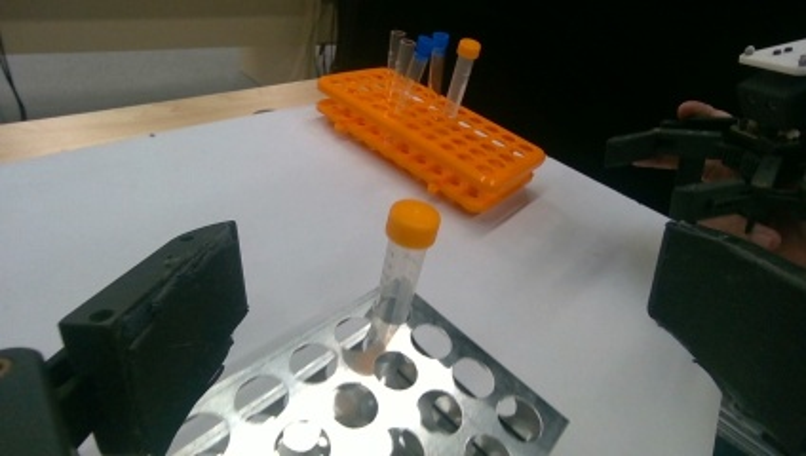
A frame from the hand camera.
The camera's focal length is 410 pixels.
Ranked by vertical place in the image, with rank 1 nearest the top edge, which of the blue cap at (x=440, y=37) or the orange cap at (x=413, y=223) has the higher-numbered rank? The orange cap
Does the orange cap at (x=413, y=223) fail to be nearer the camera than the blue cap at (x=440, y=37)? No
